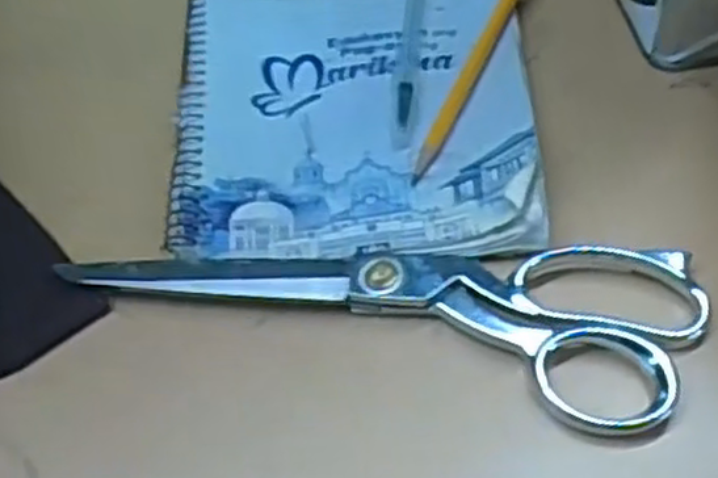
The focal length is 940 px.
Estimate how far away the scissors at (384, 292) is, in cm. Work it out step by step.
Edge pixels: (56, 271), (690, 271)
Actual span across the line of sight ~ 24.1 cm
Span in the image = 690 - 56 = 634 px
Depth = focal length * actual span / span in the image = 940 * 24.1 / 634 = 35.7 cm
